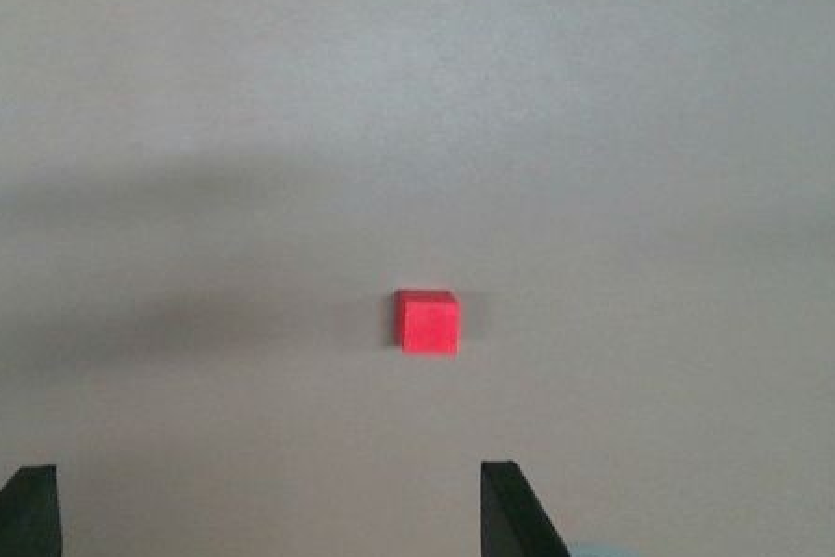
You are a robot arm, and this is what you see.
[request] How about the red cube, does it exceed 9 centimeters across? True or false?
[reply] false
